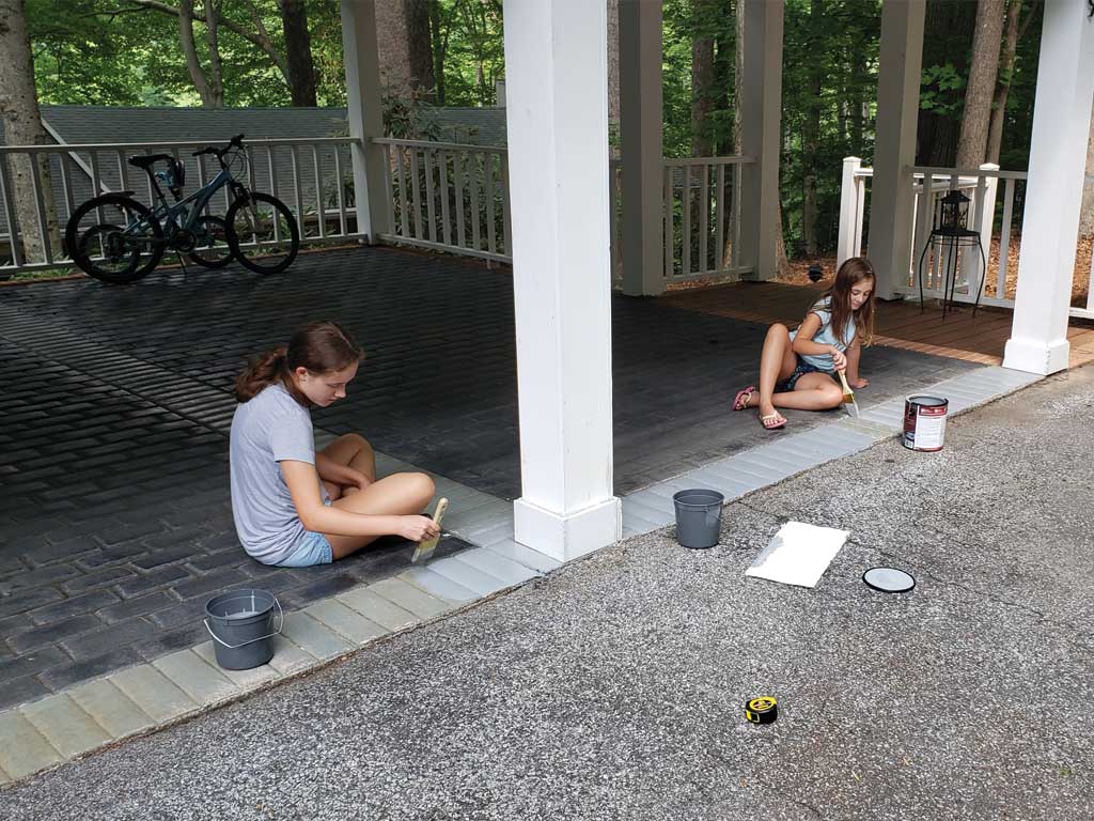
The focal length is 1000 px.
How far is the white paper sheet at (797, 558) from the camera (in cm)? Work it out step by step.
Endpoints: (746, 575), (849, 533)
Real size ~ 35.4 cm
Size in the image = sqrt((849 - 746)**2 + (575 - 533)**2) = 111 px
Distance from the camera = focal length * real size / size in the image = 1000 * 35.4 / 111 = 318.9 cm
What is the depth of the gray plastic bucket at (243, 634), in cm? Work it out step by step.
Endpoints: (243, 587), (243, 670)
Real size ~ 20.7 cm
Size in the image = 670 - 587 = 83 px
Distance from the camera = focal length * real size / size in the image = 1000 * 20.7 / 83 = 249.4 cm
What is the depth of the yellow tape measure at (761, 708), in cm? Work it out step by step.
Endpoints: (744, 710), (778, 710)
Real size ~ 7.7 cm
Size in the image = 778 - 744 = 34 px
Distance from the camera = focal length * real size / size in the image = 1000 * 7.7 / 34 = 226.5 cm
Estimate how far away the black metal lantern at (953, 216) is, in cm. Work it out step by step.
Endpoints: (953, 190), (953, 236)
Real size ~ 30.2 cm
Size in the image = 236 - 190 = 46 px
Distance from the camera = focal length * real size / size in the image = 1000 * 30.2 / 46 = 656.5 cm
